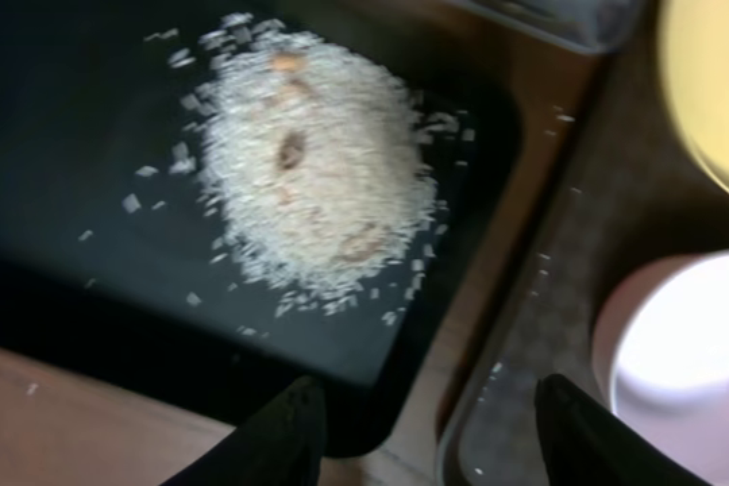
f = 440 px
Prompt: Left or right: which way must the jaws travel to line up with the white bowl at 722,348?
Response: The white bowl at 722,348? right.

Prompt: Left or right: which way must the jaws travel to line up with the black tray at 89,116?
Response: The black tray at 89,116? left.

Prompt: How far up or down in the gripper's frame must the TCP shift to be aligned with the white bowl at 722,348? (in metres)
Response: Go 0.093 metres down.

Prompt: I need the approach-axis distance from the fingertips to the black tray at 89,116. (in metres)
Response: 0.139 metres in the pointing direction.

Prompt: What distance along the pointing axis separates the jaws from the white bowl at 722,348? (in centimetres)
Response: The white bowl at 722,348: 12.9 centimetres.

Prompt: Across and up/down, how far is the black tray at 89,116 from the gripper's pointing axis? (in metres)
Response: Move 0.159 metres left and 0.036 metres up.

